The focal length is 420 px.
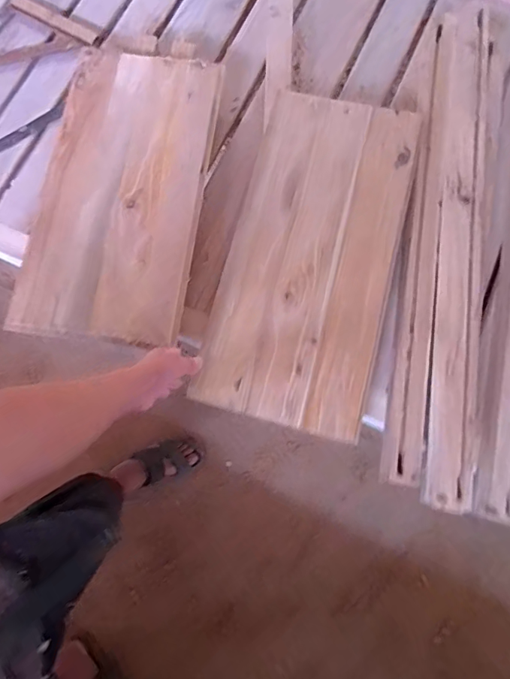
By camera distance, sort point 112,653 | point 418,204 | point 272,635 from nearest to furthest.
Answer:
point 418,204 < point 112,653 < point 272,635

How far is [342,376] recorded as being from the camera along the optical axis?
0.745 m

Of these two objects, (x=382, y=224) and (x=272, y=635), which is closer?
(x=382, y=224)

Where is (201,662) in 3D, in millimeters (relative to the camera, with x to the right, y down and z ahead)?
(-146, 873, 1172)

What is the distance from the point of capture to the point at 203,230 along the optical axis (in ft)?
2.753

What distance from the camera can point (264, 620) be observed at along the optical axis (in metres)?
1.201

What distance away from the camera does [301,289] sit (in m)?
0.777

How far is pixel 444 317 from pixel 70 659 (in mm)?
1193

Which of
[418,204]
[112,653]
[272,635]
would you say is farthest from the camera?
[272,635]

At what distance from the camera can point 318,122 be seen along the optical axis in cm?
83.4

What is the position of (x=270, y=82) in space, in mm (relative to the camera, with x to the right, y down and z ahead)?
(32, -563, 910)

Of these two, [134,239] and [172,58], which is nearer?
[134,239]

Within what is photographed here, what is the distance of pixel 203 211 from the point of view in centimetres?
84.6

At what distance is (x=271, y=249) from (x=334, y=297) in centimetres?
14.9

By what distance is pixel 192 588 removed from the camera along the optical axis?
1.181 m

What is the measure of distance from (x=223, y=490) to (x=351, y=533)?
1.252ft

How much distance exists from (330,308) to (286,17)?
2.323 ft

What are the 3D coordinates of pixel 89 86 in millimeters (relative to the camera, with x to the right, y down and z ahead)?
(-337, -517, 838)

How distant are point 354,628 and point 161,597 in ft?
1.752

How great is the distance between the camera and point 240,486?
4.120 feet

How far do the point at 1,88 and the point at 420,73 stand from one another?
90.9 centimetres

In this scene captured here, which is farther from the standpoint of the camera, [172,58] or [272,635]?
[272,635]

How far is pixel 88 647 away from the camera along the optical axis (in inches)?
42.57
